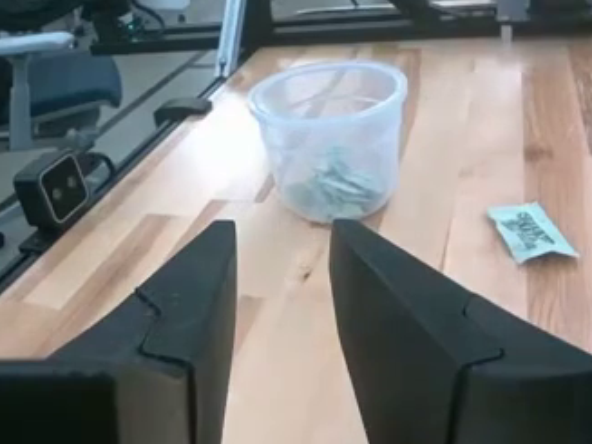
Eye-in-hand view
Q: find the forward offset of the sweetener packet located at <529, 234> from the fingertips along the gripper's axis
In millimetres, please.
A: 208
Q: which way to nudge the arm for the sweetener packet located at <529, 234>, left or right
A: right
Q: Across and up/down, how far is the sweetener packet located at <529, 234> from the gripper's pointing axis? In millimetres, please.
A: right: 167, down: 117
